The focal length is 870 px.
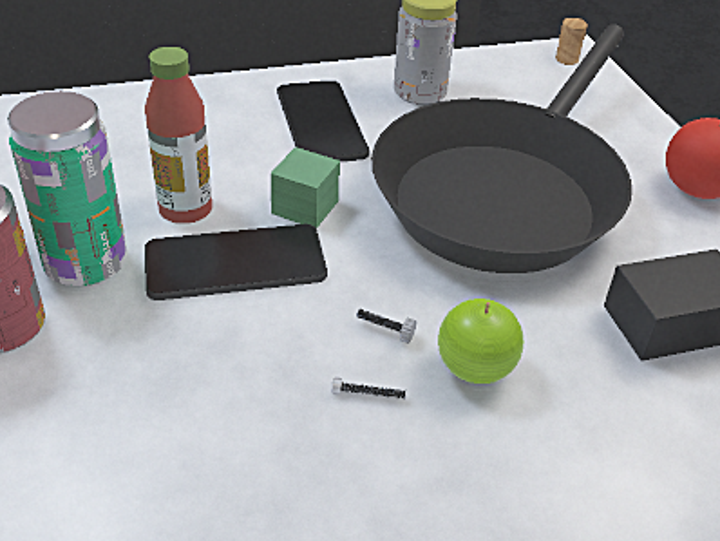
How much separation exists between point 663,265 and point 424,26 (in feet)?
1.165

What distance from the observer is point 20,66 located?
126.6 cm

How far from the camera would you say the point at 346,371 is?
663 mm

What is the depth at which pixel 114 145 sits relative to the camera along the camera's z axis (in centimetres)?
86.6

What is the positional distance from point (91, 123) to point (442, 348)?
11.99 inches

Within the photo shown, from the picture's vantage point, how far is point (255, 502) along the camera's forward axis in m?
0.577

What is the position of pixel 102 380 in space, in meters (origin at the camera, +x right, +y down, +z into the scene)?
(-0.190, 0.081, 0.647)

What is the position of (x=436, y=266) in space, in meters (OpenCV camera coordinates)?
(0.067, -0.003, 0.754)

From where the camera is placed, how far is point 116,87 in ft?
3.103

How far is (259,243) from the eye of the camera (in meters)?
0.755

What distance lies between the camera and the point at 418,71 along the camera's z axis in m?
0.914

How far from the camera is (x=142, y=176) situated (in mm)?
831

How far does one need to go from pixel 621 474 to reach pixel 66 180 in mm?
451

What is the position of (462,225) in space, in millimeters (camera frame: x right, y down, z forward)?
(94, -42, 792)

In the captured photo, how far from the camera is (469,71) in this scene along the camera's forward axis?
1.008 meters
